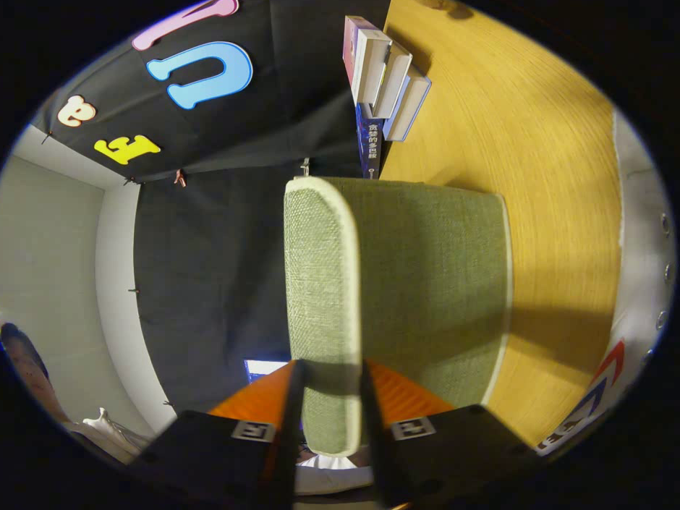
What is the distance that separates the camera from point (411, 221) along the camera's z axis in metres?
0.147

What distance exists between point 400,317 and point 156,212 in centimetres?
142.8

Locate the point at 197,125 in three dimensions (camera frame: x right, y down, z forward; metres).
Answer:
(-0.574, -0.618, 0.697)

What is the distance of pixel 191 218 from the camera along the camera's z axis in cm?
102.5

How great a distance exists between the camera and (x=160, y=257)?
1004mm

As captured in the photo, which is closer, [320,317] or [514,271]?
[320,317]

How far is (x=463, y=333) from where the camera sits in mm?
153

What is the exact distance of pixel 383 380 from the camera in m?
0.106

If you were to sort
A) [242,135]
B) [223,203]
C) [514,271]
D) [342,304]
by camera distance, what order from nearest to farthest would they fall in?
[342,304]
[514,271]
[242,135]
[223,203]

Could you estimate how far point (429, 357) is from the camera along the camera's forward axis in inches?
5.77

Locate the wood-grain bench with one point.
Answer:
[551, 212]

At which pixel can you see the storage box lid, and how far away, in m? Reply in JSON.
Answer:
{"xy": [323, 299], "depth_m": 0.129}

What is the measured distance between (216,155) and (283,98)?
1.702ft

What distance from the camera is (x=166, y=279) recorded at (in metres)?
0.991

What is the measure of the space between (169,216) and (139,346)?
0.930 meters

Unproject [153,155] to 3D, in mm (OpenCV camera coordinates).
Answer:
(-919, -589, 804)

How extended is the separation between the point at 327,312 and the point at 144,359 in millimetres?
1600

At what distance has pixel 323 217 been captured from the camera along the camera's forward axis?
13.0cm

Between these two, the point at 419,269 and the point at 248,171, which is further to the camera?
the point at 248,171
